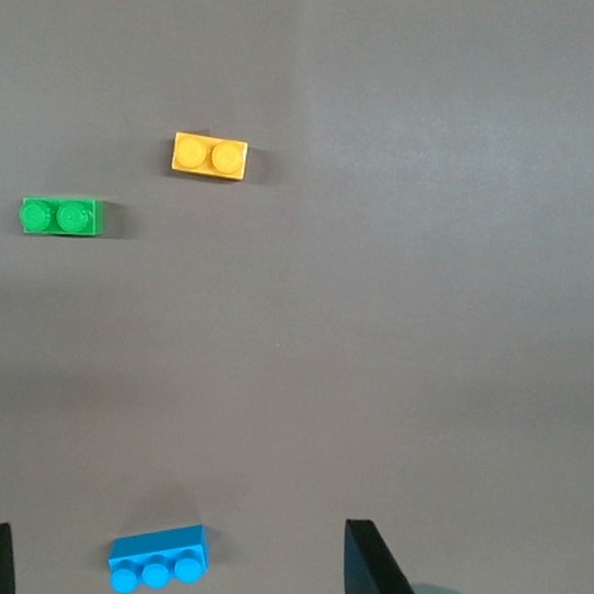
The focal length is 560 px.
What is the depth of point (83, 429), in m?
0.56
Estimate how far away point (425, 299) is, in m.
0.54
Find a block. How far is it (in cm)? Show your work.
Pixel: (152, 558)
Opposite edges: (110, 567), (207, 552)
Apparent size = √((207 - 110)² + (567 - 552)²) = 98 px
True size ≈ 9.8 cm
Depth = focal length · true size / apparent size = 560 · 9.8 / 98 = 56.0 cm
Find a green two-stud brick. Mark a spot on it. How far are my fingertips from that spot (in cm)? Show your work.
Where the fingertips would meet: at (181, 531), depth ≈ 16.4 cm
Green two-stud brick: at (44, 216), depth ≈ 47.6 cm
Forward = object depth - fingertip depth = 47.6 - 16.4 = 31.2 cm
Right of the fingertips ≈ -13.7 cm
Down from the fingertips ≈ -15.1 cm
Straight-line distance = √(forward² + right² + down²) = √(31.2² + (-13.7)² + (-15.1)²) = 37.3 cm
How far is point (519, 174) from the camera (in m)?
0.52
